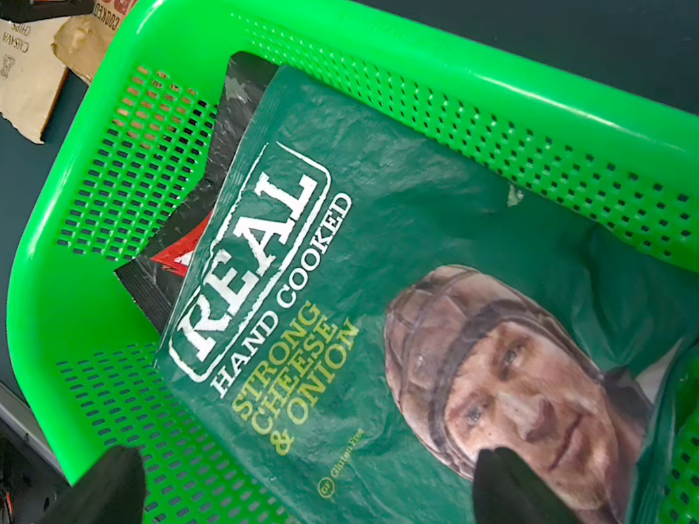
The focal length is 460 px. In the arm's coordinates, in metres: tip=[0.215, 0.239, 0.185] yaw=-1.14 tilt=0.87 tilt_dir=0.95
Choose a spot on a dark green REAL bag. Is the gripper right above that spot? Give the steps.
Dark green REAL bag: pixel (337, 312)
Where the gripper would land: (443, 411)
Offset right in the picture ~ -0.051 m
Offset up in the picture ~ 0.040 m
Picture right, in the arm's axes = (cos(yaw), sin(yaw)) = (cos(-1.14), sin(-1.14)) = (0.418, -0.909)
Picture up, in the arm's axes = (-sin(yaw), cos(yaw)) = (0.909, 0.418)
Move = offset right * picture right + offset up * picture up = -0.051 * (0.418, -0.909) + 0.040 * (0.909, 0.418) = (0.015, 0.063) m
Target = tip + move = (0.215, 0.239) + (0.015, 0.063) = (0.230, 0.302) m
Length of the move = sqrt(0.015**2 + 0.063**2) = 0.065 m
Lined up (within 0.02 m)? 0.065 >= 0.02, so no
